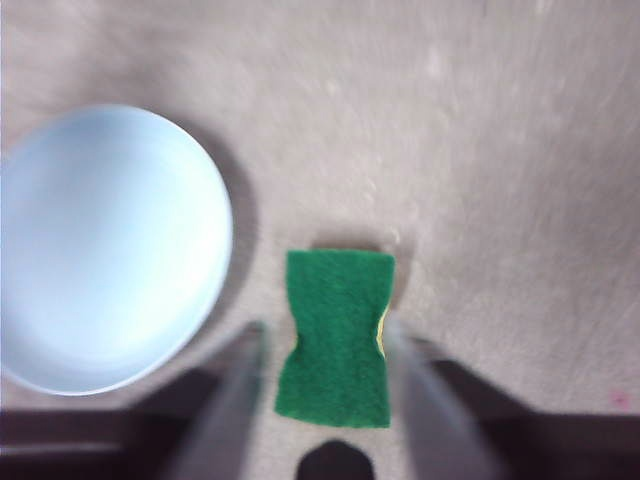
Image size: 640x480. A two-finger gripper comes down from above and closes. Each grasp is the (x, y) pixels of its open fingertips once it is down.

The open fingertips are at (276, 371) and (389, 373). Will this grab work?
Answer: Yes

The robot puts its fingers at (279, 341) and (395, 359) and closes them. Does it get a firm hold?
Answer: Yes

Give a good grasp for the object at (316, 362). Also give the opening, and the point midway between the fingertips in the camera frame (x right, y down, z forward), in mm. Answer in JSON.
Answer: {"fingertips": [[281, 330], [392, 339]], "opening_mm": 71, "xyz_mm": [5, 61, 284]}

